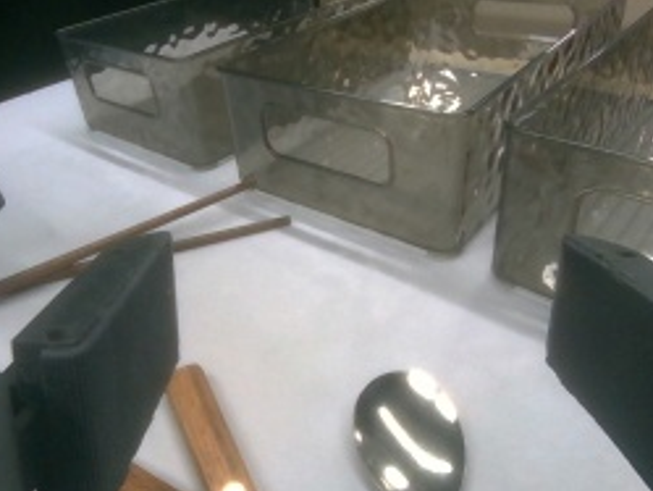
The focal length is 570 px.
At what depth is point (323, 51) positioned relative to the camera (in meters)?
0.392

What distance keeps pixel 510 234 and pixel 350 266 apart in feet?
0.259

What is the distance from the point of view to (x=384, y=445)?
0.193 meters

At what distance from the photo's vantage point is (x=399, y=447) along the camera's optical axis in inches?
7.59

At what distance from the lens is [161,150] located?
402 mm

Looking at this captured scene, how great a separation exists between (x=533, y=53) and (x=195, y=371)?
38.5 centimetres

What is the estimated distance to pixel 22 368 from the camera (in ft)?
0.213

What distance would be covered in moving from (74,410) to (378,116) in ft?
0.719

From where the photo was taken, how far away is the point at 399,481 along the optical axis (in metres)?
0.186

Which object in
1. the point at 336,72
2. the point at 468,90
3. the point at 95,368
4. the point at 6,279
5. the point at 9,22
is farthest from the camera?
the point at 9,22

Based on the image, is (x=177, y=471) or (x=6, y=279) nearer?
(x=177, y=471)

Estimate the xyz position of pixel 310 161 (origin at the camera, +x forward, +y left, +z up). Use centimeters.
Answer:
(31.7, 0.9, 4.7)

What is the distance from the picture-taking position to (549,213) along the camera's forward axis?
0.233m

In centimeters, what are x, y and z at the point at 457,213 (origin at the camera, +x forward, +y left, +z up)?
(27.2, -6.2, 1.5)

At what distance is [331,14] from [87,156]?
0.683 feet

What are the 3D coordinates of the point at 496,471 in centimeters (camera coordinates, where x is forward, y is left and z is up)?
(19.3, -5.6, -7.5)

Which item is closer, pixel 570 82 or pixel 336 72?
pixel 570 82

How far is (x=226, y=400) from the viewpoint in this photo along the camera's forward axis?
22.3 cm

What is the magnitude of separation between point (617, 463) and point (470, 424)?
0.157 feet

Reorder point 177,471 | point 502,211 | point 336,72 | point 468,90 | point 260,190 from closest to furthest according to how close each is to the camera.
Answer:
point 177,471 → point 502,211 → point 260,190 → point 336,72 → point 468,90

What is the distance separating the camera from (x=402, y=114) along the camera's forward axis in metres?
0.254

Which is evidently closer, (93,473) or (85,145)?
(93,473)

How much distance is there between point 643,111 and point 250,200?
286mm
